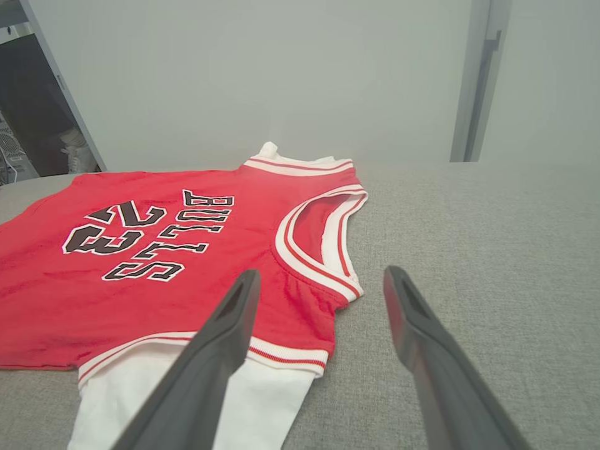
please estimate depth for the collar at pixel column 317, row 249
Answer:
259 mm from the camera.
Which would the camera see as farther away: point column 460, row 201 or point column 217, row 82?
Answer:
That's point column 217, row 82.
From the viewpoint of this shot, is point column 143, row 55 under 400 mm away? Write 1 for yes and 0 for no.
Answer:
0
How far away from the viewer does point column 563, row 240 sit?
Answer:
That's 251 mm.
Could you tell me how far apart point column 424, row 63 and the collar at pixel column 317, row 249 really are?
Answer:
Just about 537 mm.
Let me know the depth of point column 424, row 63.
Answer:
599 mm from the camera.
